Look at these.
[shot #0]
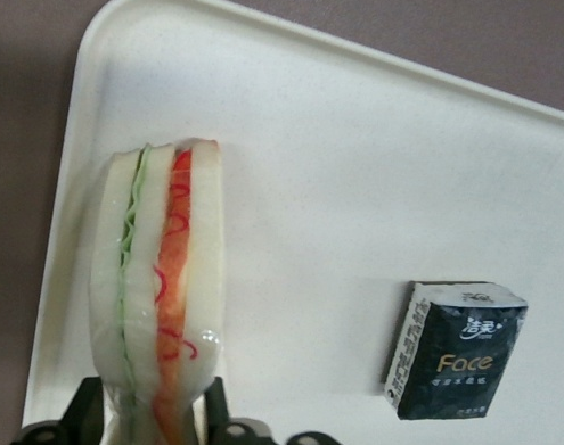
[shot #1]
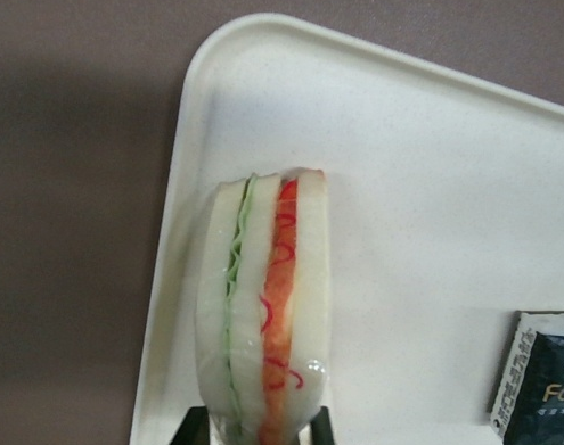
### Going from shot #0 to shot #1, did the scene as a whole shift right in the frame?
yes

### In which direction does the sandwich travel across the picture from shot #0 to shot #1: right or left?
right

